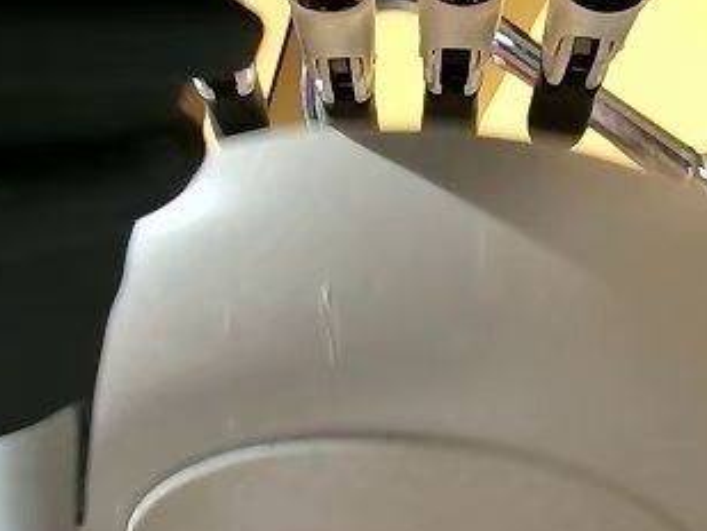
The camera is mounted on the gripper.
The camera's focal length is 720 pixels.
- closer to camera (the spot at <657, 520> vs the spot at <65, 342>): spot at <65, 342>
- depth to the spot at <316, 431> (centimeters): 12.2
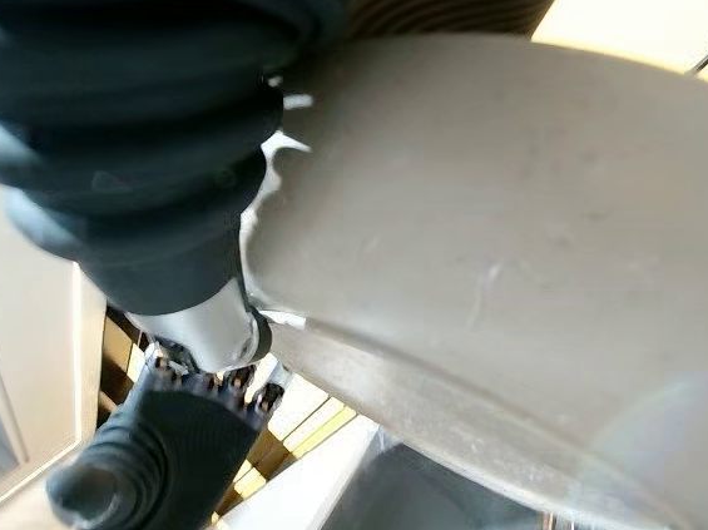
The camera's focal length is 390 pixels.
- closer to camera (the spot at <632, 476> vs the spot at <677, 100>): spot at <677, 100>
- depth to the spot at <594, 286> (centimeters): 7.7
